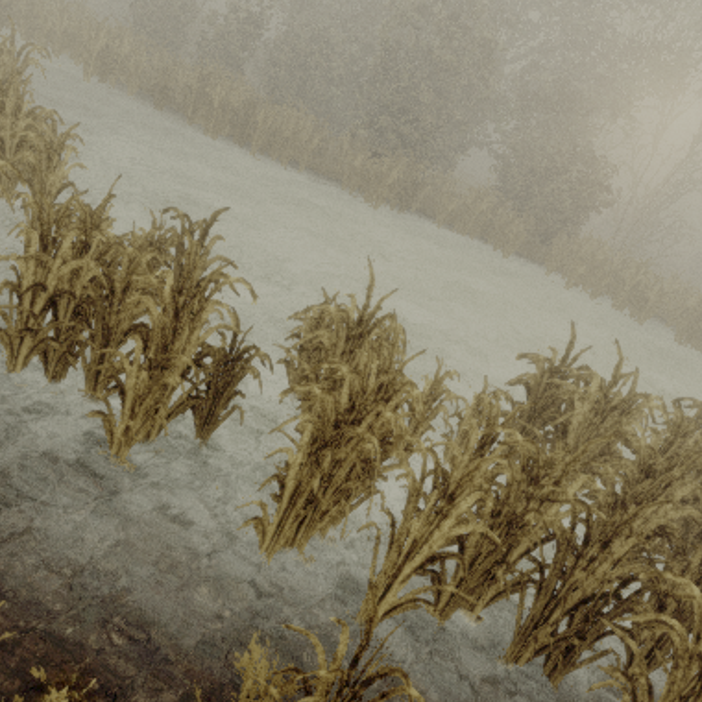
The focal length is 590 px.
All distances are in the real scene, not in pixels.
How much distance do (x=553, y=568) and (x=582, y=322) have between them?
47.4 ft

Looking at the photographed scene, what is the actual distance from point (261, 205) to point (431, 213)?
1031 cm

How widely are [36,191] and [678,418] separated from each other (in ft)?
25.5

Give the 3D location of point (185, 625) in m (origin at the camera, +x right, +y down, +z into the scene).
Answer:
(-1.05, 1.73, 3.76)

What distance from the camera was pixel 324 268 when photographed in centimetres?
1190

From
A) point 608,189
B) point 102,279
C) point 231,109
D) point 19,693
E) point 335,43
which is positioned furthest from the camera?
point 335,43

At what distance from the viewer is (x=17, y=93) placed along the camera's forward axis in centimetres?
768

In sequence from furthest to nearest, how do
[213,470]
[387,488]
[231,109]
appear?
[231,109], [387,488], [213,470]

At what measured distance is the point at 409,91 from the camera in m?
20.9

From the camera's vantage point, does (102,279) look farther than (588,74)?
No

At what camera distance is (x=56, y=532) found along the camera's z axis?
3.96 meters

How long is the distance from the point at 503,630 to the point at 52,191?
6936 mm

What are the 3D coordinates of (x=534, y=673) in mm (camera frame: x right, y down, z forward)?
(1414, 2482, 4673)

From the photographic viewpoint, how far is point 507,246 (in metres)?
20.7

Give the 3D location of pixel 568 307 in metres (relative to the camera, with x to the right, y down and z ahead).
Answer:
(6.69, -1.37, 18.46)

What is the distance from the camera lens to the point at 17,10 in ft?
67.4

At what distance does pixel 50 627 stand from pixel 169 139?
15.4 metres

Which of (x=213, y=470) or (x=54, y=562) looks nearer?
(x=54, y=562)

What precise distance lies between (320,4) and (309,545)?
28397mm

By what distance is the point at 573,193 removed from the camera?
22758 mm

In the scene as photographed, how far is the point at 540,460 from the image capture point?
172 inches

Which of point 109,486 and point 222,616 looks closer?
point 222,616

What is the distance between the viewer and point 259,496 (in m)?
5.20
